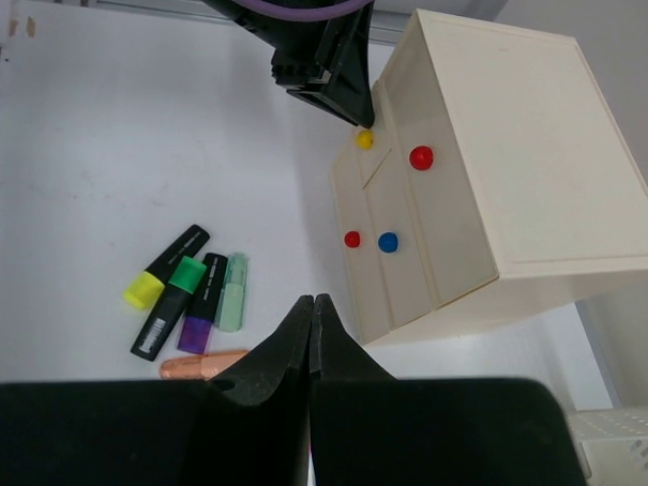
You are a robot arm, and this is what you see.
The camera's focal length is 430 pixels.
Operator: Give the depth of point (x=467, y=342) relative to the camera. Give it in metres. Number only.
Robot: 0.503
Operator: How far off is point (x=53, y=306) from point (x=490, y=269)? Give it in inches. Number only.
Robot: 15.1
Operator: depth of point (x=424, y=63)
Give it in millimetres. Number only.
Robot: 327
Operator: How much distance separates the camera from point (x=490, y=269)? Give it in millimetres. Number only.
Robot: 261
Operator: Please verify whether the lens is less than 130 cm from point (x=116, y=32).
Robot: Yep
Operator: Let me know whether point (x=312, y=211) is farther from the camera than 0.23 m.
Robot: Yep
